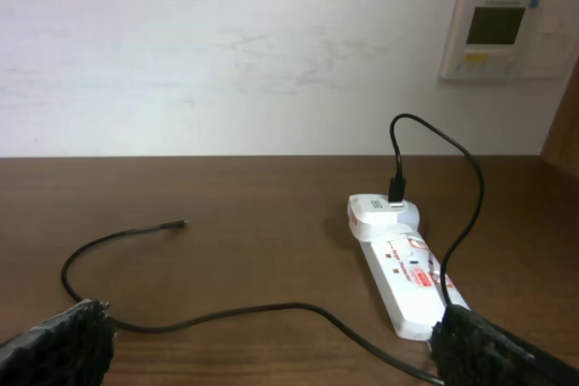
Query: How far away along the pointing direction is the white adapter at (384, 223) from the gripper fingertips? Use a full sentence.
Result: The along-axis distance from the fingertips to the white adapter at (384, 223) works out to 243 millimetres.
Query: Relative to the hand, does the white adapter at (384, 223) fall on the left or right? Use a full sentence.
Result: The white adapter at (384, 223) is positioned to the gripper's right.
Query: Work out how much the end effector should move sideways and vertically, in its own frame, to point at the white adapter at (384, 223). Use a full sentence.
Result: In gripper coordinates, pointing the fingers straight at the white adapter at (384, 223) calls for a shift of 111 millimetres to the right and 108 millimetres down.
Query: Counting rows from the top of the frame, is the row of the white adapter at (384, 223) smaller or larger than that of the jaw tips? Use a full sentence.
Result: The row number is smaller for the white adapter at (384, 223).
